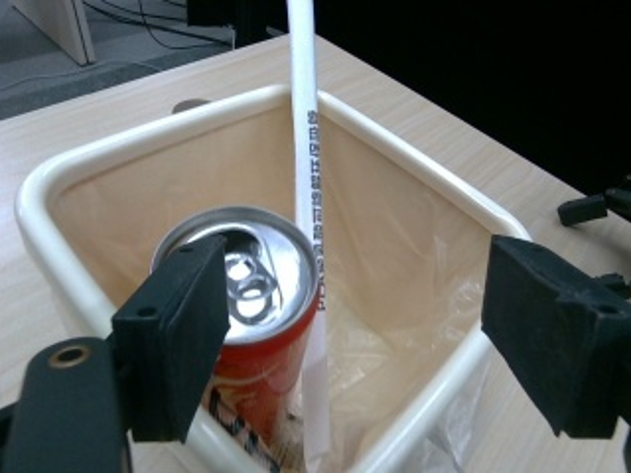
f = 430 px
camera to the surface at (286,300) distance pls
Use a full sentence.
Answer: The depth of the surface at (286,300) is 137 mm.
Guess how far the red drink can located at (247,326) is from the lens. Use a full sentence.
Answer: The estimated depth of the red drink can located at (247,326) from the camera is 122 mm.
Give me the range from the camera to the surface at (446,267). Use a full sentence.
Answer: The surface at (446,267) is at a depth of 216 mm.
Which of the bin located at (56,192) and the long white stick located at (308,198) is at the greater distance from the camera? Use a full sentence.
Answer: From the camera's viewpoint, the farther of the bin located at (56,192) and the long white stick located at (308,198) is the long white stick.
Check whether the distance from the camera to the surface at (419,158) exceeds 100 mm.
Answer: Yes
